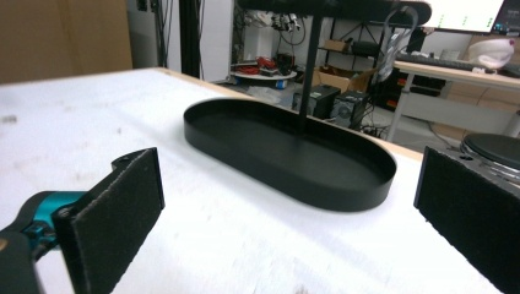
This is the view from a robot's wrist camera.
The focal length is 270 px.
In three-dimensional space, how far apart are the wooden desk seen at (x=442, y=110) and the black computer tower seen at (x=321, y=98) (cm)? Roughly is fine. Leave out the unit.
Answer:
69
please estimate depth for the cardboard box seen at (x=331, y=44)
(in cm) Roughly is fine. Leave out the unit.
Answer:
299
